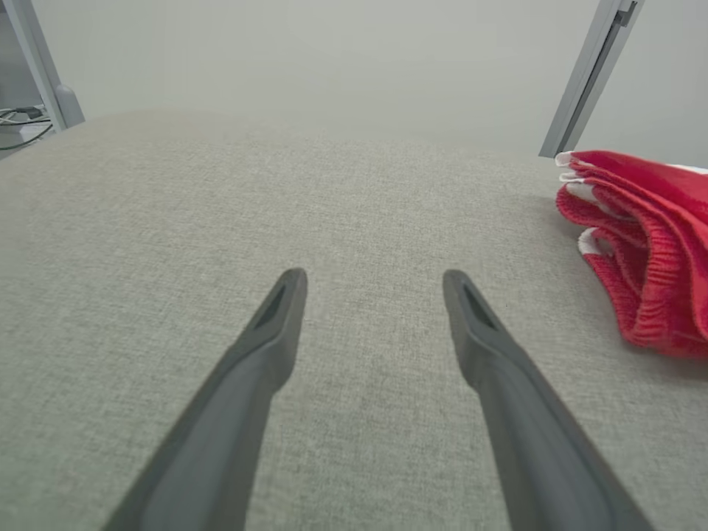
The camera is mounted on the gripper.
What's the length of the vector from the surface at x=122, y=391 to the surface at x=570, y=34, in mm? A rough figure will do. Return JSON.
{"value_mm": 692}
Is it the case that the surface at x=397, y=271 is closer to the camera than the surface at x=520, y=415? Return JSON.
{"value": false}
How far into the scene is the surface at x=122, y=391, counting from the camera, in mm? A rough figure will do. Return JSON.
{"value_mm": 157}
